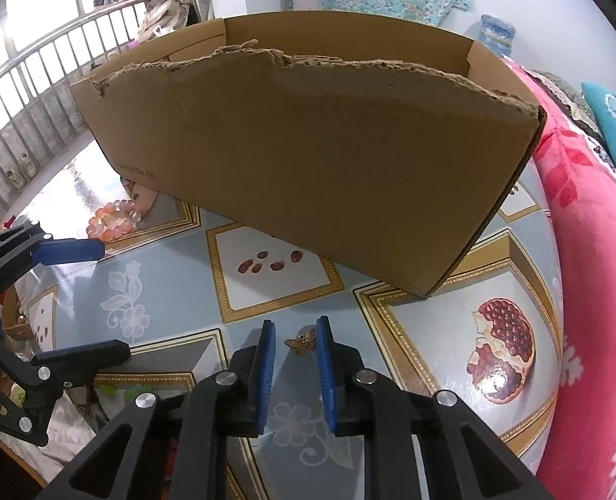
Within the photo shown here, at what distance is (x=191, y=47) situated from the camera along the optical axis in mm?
221

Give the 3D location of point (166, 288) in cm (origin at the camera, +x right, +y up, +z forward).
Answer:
(-8.6, -2.2, 14.4)

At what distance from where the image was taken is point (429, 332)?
0.13 meters

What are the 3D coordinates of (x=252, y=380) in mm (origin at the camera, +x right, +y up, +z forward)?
(-18, -42, 77)

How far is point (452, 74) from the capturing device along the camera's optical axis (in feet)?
0.17

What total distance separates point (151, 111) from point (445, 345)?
0.20 metres

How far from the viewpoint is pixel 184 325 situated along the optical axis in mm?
131

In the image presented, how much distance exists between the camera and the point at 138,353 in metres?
0.12

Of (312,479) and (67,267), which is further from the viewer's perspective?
(67,267)

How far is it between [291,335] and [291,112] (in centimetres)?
10.1

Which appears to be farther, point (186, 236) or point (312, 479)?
point (186, 236)

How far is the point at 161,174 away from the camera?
0.17 metres

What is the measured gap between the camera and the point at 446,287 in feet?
0.46

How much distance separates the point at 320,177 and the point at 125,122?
0.14 meters

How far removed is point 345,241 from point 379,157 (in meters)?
0.06

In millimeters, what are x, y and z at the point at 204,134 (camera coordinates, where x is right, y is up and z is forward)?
(-49, 56, 112)

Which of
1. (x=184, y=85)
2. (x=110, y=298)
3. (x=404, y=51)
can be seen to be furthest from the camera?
(x=404, y=51)

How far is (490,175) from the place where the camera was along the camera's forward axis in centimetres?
6.7

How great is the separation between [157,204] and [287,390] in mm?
170

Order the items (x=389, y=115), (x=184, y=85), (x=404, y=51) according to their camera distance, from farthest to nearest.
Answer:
(x=404, y=51) → (x=184, y=85) → (x=389, y=115)

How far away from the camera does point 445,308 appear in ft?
0.44

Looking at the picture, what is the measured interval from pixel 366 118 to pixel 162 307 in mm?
142

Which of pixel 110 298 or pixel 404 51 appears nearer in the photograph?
pixel 110 298
